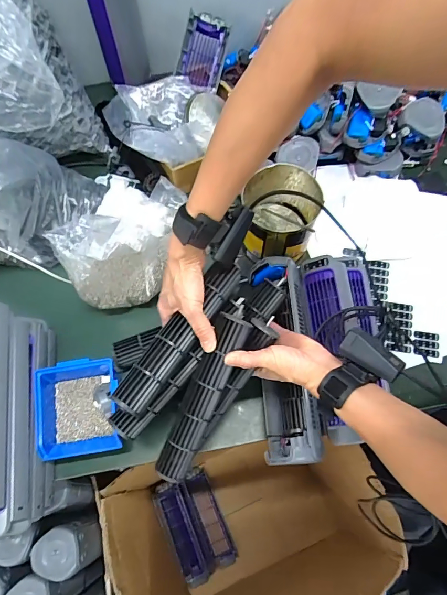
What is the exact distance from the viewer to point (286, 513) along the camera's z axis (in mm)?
1064

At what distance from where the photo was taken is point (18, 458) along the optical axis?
47.1 cm

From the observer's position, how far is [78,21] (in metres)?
0.916

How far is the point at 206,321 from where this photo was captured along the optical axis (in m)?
0.441

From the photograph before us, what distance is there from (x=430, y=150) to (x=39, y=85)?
2.230ft

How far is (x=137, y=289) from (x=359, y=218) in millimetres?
437

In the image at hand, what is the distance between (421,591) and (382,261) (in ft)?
2.663

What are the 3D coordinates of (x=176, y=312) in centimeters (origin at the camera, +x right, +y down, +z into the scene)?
(-5.8, 2.3, 45.7)

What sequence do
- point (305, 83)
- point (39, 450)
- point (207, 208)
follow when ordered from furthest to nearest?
point (39, 450), point (207, 208), point (305, 83)

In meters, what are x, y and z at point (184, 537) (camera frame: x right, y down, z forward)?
(-0.114, 0.710, 1.008)

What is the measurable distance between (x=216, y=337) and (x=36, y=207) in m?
0.395

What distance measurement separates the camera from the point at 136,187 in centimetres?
74.6

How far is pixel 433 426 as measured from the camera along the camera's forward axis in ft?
1.177

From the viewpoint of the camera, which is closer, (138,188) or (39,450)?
(39,450)

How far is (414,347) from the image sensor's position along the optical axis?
24.07 inches

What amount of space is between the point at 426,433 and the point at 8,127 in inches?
27.89

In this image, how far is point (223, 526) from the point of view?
41.54 inches

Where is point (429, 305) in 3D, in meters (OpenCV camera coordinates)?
(0.350, 0.022, 0.651)

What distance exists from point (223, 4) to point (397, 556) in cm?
116.9

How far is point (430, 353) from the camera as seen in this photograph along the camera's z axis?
1.981 feet

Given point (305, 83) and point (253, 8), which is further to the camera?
point (253, 8)

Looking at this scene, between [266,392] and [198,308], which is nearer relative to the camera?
[198,308]

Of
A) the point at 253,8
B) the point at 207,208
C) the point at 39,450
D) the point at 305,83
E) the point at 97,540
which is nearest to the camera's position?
the point at 305,83
